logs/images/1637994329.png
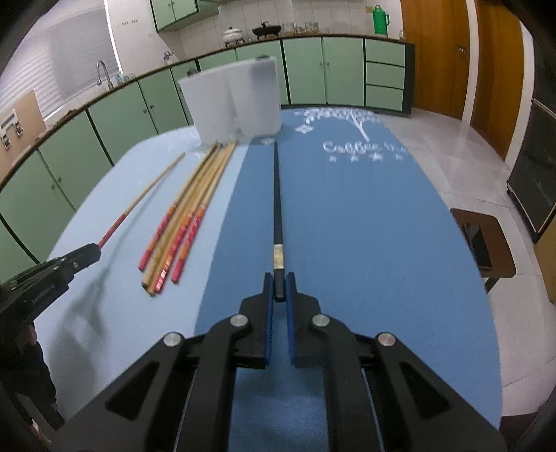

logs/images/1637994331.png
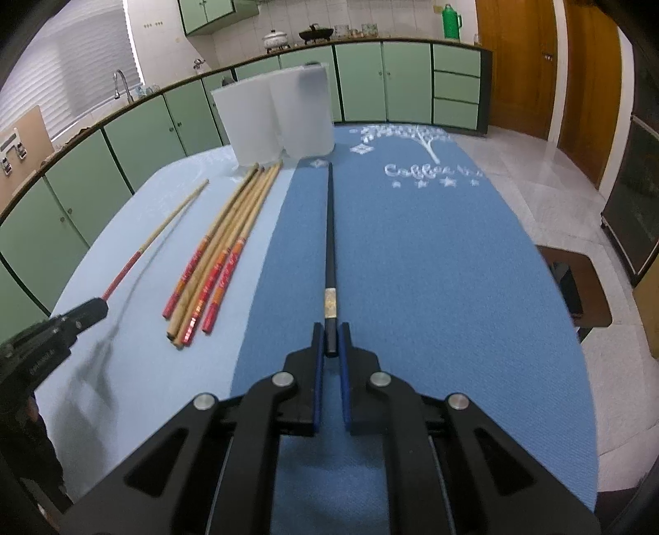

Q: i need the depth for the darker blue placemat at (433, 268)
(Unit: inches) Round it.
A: 6 in
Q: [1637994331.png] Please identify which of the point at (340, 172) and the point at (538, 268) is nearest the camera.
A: the point at (538, 268)
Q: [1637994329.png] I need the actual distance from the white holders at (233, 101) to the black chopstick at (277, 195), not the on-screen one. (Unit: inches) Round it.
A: 8 in
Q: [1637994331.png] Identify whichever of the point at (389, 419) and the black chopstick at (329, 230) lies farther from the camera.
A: the black chopstick at (329, 230)
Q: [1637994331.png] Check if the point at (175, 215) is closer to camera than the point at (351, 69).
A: yep
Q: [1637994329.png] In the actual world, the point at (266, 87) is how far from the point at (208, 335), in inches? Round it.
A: 12 in
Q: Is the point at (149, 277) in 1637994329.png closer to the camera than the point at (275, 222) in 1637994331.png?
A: yep
